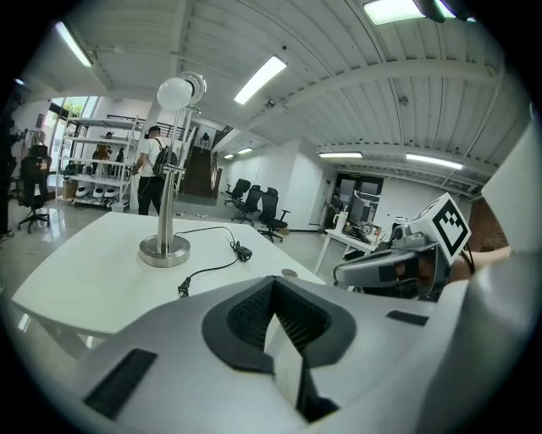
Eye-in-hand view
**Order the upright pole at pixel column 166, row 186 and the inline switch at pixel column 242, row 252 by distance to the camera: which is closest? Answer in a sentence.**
Between the upright pole at pixel column 166, row 186 and the inline switch at pixel column 242, row 252, the one closer to the camera is the upright pole.

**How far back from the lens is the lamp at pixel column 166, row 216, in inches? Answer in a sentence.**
Relative to the camera, the lamp at pixel column 166, row 216 sits at a depth of 10.9 inches.

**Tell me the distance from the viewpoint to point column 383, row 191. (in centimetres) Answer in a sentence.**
The camera sees point column 383, row 191 at a depth of 347.7 centimetres.

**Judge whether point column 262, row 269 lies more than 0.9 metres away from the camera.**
no

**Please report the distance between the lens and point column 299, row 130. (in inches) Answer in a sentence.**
Seen from the camera, point column 299, row 130 lies at a depth of 118.0 inches.

